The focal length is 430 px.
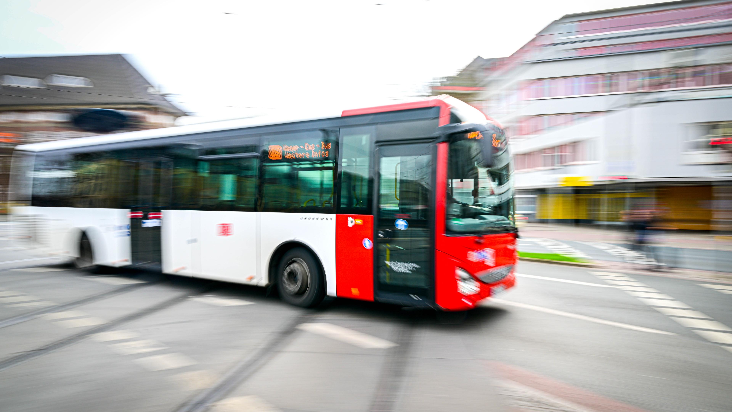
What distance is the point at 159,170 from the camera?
825 centimetres

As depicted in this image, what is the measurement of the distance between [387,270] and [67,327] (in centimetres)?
419

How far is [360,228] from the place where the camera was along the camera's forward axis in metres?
5.85

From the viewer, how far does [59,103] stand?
156 feet

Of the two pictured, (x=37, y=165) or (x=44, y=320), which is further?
(x=37, y=165)

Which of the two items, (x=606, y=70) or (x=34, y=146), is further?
(x=606, y=70)

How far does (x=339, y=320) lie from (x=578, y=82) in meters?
34.4

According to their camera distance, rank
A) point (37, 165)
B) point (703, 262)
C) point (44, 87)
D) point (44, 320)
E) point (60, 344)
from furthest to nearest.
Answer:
point (44, 87)
point (703, 262)
point (37, 165)
point (44, 320)
point (60, 344)

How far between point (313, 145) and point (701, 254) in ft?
55.0

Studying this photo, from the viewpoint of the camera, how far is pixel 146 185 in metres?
8.48

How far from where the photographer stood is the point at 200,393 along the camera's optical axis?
3.62 m

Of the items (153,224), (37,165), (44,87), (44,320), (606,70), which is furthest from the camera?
(44,87)

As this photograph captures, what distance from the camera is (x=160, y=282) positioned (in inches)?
346

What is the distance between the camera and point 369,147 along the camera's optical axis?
5.91 m

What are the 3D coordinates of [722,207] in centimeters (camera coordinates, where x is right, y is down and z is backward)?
(1199, 6, -1448)

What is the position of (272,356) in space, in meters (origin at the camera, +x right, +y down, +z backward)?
(-0.97, 1.57, -4.48)

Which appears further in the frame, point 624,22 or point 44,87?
point 44,87

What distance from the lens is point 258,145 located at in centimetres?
696

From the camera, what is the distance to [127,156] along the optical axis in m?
8.88

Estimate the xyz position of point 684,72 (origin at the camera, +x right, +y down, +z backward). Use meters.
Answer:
(19.16, -8.05, -25.88)

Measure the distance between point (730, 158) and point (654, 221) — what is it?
1040 centimetres

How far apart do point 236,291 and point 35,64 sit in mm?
57991

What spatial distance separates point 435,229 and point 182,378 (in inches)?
123
